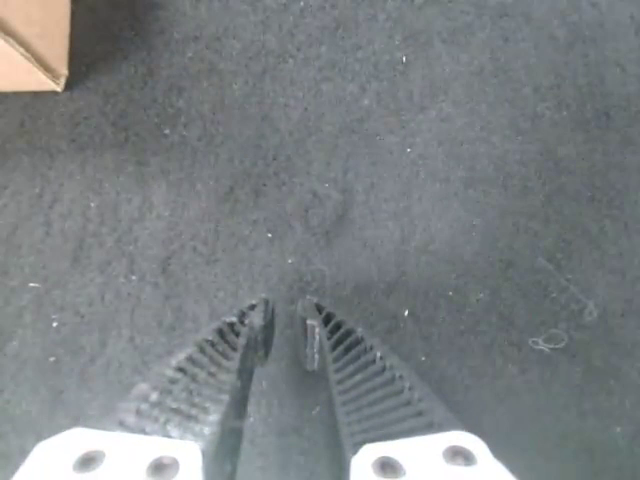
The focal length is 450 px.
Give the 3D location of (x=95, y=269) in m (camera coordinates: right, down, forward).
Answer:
(-0.068, 0.011, 0.142)

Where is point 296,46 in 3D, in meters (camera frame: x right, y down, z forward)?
(-0.006, -0.069, 0.165)

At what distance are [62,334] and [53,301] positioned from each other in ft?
0.035

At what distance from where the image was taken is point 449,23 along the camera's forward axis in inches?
6.55

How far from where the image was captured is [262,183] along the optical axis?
0.149m

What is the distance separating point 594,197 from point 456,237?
5.5 centimetres

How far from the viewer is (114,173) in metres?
0.147

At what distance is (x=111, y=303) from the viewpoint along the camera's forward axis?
14.1cm

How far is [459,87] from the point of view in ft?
0.540

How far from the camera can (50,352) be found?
0.138m

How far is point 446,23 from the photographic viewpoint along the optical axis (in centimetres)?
16.6

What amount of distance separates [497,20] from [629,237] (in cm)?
9.0

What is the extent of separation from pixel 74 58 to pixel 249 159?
74 millimetres

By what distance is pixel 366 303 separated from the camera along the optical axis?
145 mm

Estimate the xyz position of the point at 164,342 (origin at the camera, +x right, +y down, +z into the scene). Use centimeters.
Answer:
(-4.6, 3.3, 14.0)

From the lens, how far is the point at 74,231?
0.471 feet

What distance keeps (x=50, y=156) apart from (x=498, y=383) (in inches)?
6.43

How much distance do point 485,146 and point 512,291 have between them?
2.00 inches
